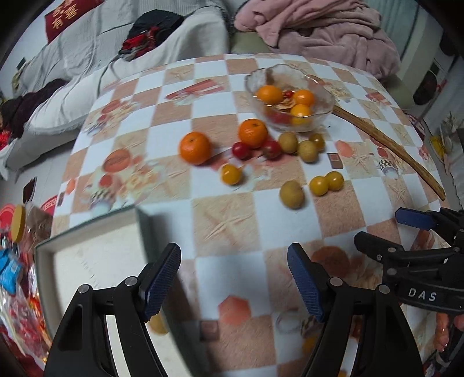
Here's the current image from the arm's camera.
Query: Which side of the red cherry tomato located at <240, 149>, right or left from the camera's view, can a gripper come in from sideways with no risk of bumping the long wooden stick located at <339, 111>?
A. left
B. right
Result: A
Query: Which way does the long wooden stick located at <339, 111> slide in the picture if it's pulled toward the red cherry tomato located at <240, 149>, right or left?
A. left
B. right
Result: A
